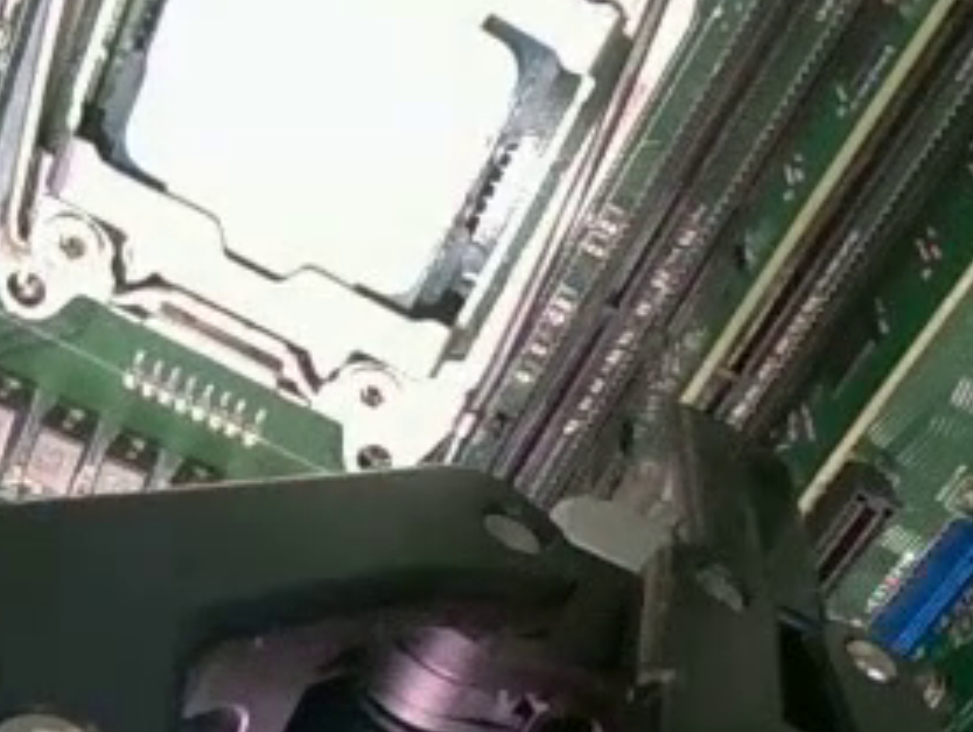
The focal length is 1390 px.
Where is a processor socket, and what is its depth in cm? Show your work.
Location: (376, 33)
Opposite edges: (38, 19), (604, 168)
Size in the image = √((604 − 38)² + (168 − 19)²) = 585 px
Physical size ≈ 7.6 cm
Depth = focal length × physical size / size in the image = 1390 × 7.6 / 585 = 18.1 cm
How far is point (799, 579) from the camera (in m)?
0.14
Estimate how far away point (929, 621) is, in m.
0.22
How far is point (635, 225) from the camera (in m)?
0.19
